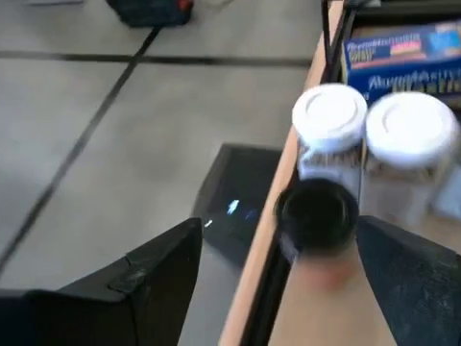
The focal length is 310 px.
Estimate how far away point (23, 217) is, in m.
1.57
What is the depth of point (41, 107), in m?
2.01
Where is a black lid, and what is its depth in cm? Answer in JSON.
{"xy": [318, 210], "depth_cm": 16.5}
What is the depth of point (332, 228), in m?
0.16
